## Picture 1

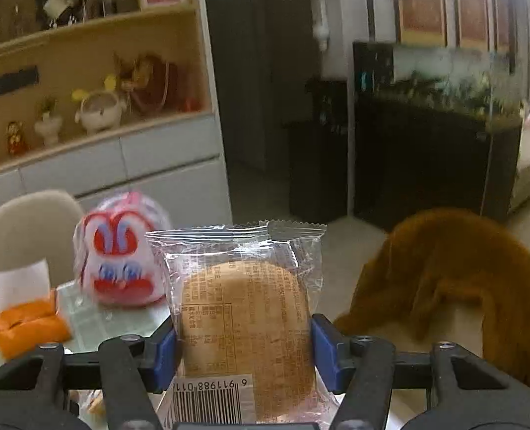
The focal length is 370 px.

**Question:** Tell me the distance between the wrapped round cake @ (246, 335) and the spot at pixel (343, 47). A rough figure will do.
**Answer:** 8 ft

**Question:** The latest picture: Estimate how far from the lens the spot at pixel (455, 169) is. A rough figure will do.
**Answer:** 6 ft

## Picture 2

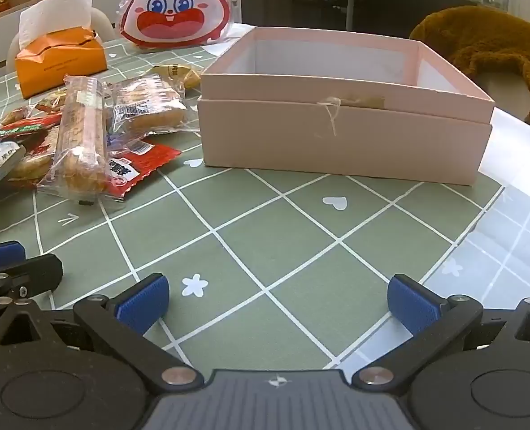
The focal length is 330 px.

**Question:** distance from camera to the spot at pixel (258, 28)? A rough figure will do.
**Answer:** 1 ft

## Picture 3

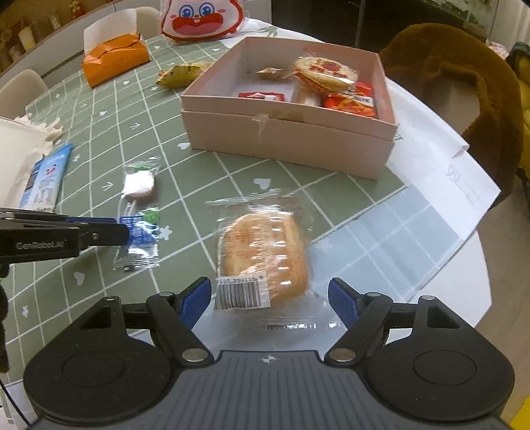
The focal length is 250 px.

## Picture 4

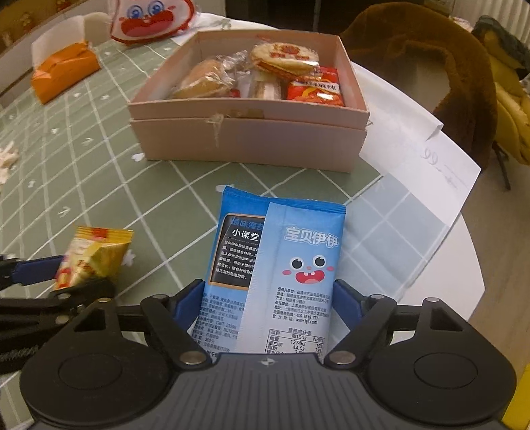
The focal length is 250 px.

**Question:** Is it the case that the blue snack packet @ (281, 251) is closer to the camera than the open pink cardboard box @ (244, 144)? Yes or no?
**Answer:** yes

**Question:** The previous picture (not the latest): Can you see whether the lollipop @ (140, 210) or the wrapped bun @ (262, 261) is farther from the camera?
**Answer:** the lollipop

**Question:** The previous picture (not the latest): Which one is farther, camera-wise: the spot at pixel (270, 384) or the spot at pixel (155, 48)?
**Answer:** the spot at pixel (155, 48)

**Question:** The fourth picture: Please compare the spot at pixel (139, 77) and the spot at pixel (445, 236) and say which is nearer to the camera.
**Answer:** the spot at pixel (445, 236)

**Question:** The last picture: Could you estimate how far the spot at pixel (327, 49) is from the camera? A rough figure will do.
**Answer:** 1 ft

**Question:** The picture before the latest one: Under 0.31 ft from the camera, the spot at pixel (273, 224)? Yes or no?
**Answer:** no

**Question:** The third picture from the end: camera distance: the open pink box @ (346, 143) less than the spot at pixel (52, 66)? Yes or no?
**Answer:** yes

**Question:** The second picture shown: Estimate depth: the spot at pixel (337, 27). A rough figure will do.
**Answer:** 7 ft

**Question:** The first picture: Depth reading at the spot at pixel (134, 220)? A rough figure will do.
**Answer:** 2 ft

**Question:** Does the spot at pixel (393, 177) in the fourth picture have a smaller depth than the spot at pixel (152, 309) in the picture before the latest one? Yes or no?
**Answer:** no

